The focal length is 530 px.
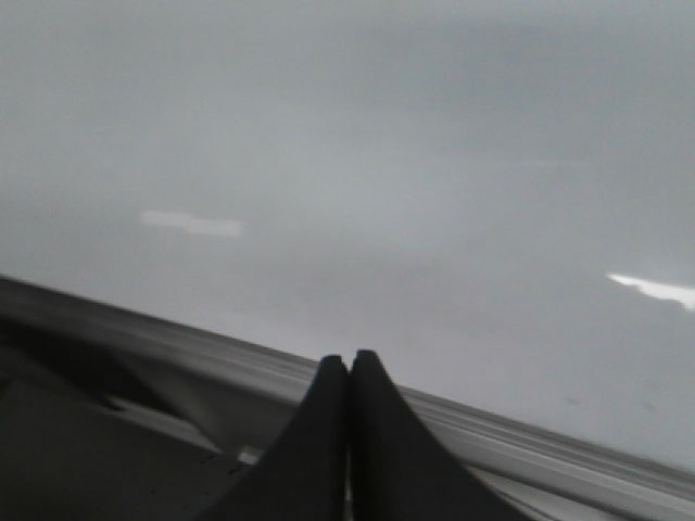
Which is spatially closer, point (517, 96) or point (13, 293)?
point (517, 96)

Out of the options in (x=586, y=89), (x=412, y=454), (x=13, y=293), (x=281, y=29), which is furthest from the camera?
(x=13, y=293)

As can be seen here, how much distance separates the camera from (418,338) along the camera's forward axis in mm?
196

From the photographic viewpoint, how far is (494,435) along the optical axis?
18.8cm

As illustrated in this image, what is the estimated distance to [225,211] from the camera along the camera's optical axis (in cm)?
21.6

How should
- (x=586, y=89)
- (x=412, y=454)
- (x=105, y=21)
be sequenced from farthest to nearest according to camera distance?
(x=105, y=21)
(x=586, y=89)
(x=412, y=454)

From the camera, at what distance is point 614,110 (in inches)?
6.62

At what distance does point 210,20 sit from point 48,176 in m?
0.11

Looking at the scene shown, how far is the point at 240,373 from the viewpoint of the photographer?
218 mm

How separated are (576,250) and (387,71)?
0.290 ft

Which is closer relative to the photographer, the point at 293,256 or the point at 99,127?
the point at 293,256

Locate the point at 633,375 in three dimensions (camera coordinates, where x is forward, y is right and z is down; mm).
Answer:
(173, 91, 41)

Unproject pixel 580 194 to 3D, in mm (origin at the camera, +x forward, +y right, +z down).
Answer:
(174, 74, -18)

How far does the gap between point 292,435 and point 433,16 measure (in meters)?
0.15

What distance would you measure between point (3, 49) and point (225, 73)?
0.395 ft

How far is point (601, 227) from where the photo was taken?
173 millimetres

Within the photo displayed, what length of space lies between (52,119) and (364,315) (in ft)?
0.55

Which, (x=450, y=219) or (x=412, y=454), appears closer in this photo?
(x=412, y=454)

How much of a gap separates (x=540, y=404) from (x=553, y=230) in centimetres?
6.0

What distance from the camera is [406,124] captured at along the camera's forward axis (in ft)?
0.61

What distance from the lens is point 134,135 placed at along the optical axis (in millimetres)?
227

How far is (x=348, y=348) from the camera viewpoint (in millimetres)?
205

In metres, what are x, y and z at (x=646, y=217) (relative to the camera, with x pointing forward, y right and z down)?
(0.168, 0.093, -0.010)
